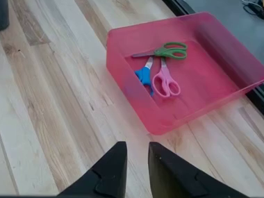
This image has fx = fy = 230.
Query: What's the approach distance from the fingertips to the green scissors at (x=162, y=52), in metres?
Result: 0.372 m more.
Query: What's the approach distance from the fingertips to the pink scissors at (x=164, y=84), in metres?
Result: 0.307 m more.
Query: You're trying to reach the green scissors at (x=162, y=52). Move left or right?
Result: Easy: right.
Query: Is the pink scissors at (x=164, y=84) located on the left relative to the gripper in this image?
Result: Nope.
